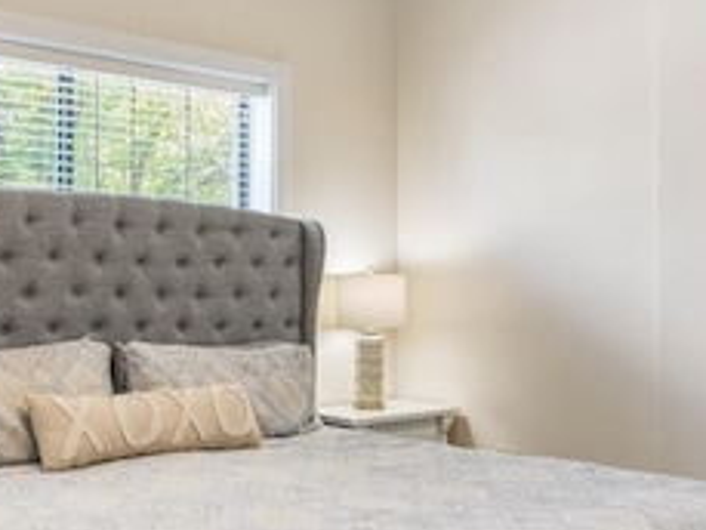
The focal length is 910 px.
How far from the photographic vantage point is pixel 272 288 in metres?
3.84

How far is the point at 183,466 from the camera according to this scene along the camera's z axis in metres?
2.56

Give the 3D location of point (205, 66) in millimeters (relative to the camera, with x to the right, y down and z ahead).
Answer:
(-650, -844, 3842)

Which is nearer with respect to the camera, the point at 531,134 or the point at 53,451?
the point at 53,451

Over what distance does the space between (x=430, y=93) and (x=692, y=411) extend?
6.26 ft

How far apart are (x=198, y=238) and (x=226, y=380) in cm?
70

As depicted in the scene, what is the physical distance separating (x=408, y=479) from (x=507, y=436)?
1844 mm

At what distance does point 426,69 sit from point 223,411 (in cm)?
236

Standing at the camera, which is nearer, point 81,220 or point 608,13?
point 81,220

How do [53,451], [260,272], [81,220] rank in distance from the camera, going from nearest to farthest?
[53,451], [81,220], [260,272]

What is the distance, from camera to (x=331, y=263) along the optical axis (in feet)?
14.3

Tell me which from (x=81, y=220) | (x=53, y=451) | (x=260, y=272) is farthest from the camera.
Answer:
(x=260, y=272)

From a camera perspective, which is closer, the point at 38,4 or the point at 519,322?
the point at 38,4

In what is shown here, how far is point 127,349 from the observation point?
10.1 ft

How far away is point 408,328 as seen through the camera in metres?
4.65

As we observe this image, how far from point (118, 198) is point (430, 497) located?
1.74 metres

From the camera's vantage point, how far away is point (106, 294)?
327 cm

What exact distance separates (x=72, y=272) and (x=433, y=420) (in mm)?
1843

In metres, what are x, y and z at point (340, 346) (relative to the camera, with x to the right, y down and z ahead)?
(-0.09, 0.40, 4.36)

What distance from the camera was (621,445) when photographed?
12.7ft

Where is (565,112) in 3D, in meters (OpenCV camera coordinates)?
(0.86, -0.64, 4.08)

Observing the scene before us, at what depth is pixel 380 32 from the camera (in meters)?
4.66

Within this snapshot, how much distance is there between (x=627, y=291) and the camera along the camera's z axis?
3.86 metres
